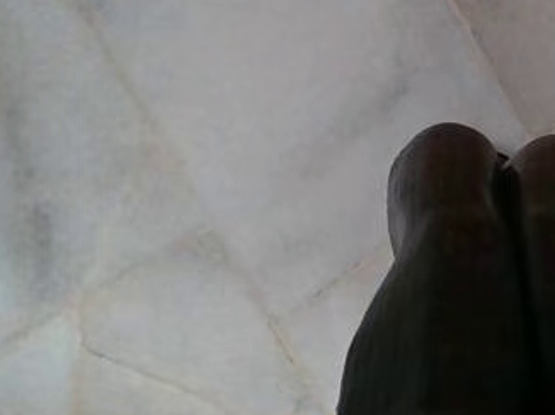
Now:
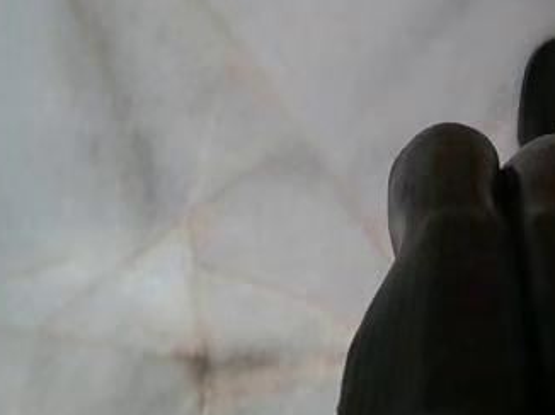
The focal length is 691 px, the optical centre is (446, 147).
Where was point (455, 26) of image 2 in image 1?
[378, 128]
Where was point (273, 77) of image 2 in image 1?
[188, 162]
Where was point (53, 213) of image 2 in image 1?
out of view
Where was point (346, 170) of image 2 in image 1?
[254, 263]
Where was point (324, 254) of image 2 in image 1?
[222, 348]
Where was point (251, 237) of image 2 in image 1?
[146, 324]
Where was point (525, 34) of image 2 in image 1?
hidden
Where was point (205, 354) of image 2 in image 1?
out of view
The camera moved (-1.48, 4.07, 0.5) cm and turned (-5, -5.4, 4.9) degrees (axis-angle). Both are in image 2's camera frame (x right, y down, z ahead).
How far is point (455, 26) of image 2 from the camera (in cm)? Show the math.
In image 1: (378, 128)
Lens distortion: small
Corrected for the turn = (378, 128) rotated by (5, 5.4, -4.9) degrees = (439, 71)
Disparity in y = 71 - 26 = 45 px
Pixels from centre = 71 - 147 = -76 px
Depth = (focal length * move down - pixels from centre * move ahead) / disparity = (691 * 4.07 - (-76) * 0.5) / 45 = (2812.37 - (-38)) / 45 = 2850.37 / 45 = 63.3 cm
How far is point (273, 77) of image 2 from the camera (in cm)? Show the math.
In image 1: (188, 162)
Lens distortion: small
Corrected for the turn = (188, 162) rotated by (5, 5.4, -4.9) degrees = (259, 121)
Disparity in y = 121 - 77 = 44 px
Pixels from centre = 121 - 147 = -26 px
Depth = (focal length * move down - pixels from centre * move ahead) / disparity = (691 * 4.07 - (-26) * 0.5) / 44 = (2812.37 - (-13)) / 44 = 2825.37 / 44 = 64.2 cm
